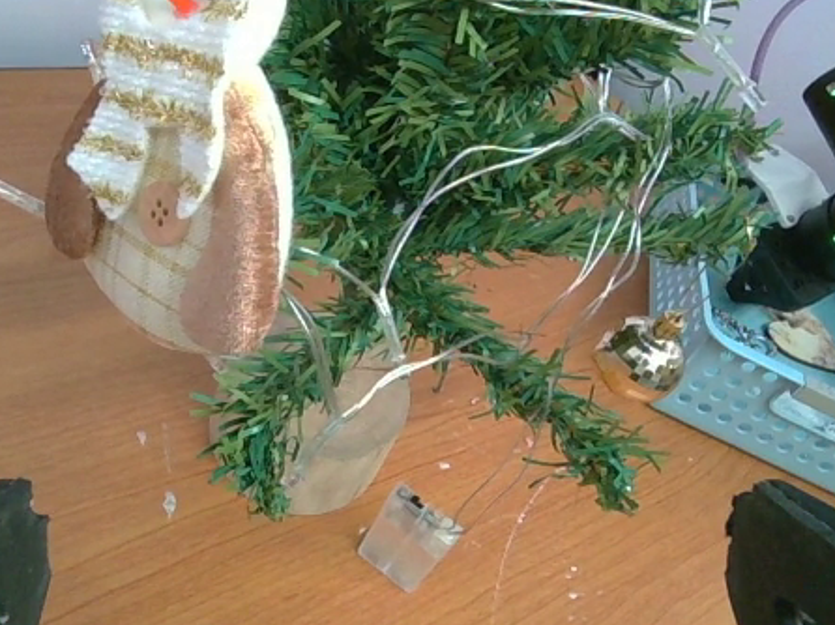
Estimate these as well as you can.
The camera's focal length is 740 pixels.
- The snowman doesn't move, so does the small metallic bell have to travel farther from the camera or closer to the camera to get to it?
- closer
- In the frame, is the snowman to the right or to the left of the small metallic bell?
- left
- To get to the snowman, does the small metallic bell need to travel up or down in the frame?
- up
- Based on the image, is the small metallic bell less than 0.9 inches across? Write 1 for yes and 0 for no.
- 0
